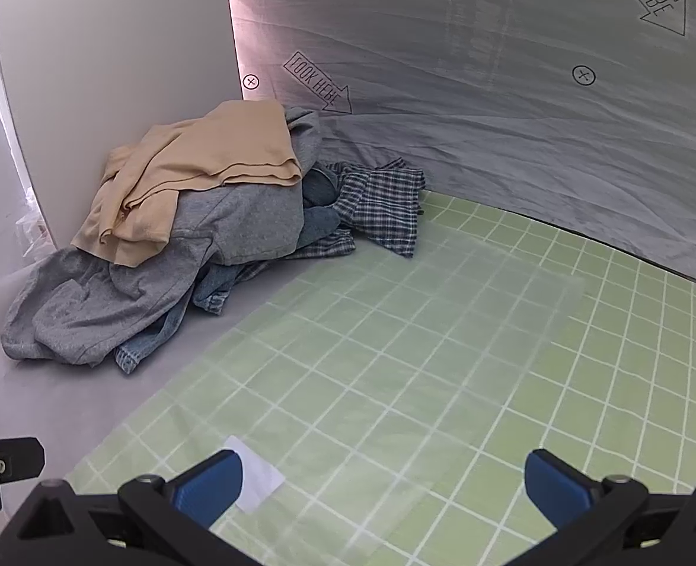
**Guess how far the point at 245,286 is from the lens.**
about 47.2 centimetres

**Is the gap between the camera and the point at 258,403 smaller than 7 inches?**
no

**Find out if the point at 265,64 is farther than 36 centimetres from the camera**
yes

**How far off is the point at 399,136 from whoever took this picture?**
about 66.2 centimetres

